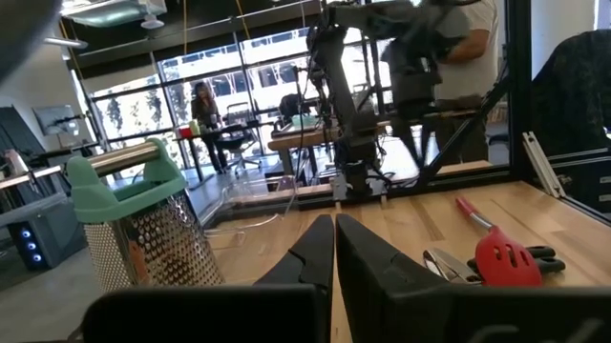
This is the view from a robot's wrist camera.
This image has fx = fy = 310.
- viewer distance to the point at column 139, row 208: 33.5cm
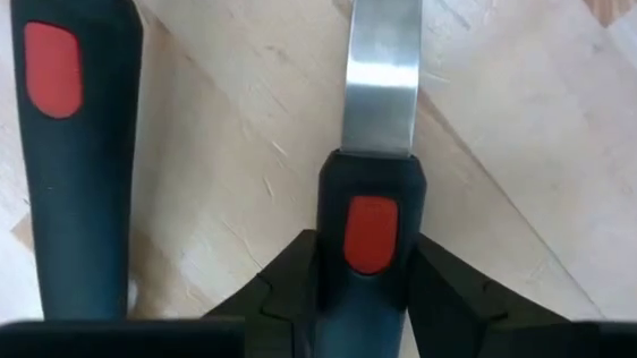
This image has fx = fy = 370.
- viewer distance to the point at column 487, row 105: 9.6cm
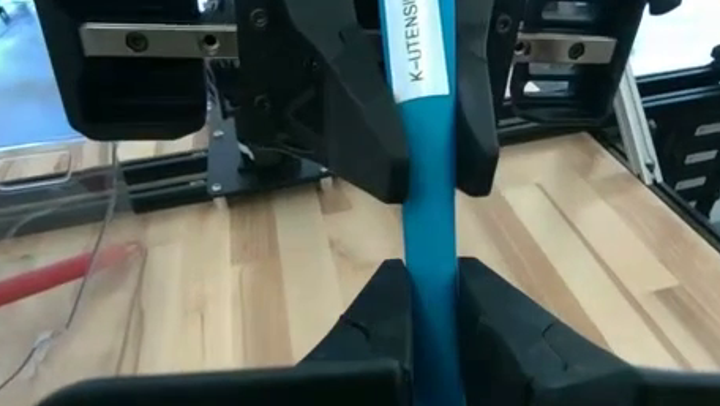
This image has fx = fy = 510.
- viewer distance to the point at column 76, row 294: 44.0cm
